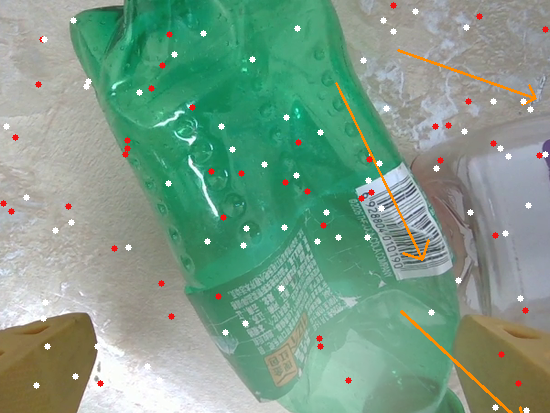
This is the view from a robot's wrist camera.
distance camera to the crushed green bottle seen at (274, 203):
0.08 m
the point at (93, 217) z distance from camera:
0.12 m
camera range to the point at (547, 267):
0.09 m
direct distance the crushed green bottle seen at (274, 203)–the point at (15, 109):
0.10 m
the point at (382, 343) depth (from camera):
0.09 m
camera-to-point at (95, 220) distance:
0.12 m
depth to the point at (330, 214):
0.08 m
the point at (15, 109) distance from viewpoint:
0.12 m
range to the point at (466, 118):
0.13 m
